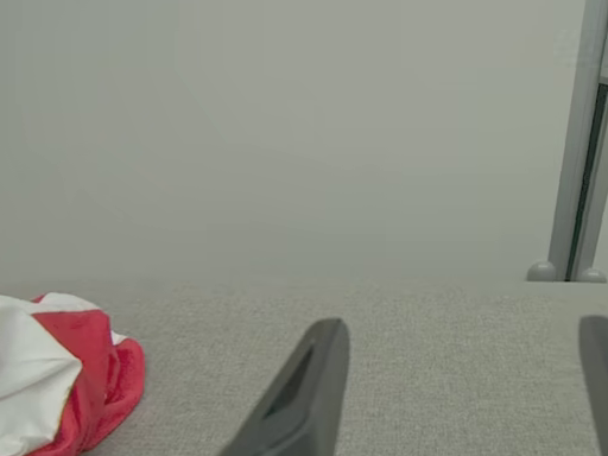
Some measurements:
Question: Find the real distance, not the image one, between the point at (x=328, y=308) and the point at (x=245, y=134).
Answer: ~15.4 in

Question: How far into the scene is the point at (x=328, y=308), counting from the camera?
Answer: ~16.0 in

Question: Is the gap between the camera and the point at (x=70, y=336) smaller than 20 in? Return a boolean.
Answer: true

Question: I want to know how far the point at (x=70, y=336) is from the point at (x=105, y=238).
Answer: ~22.0 in

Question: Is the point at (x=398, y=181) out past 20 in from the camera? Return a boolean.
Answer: true

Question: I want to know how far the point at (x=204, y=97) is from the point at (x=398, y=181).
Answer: ~9.6 in

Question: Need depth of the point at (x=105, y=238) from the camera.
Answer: ~33.4 in

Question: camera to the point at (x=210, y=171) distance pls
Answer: ~30.8 in

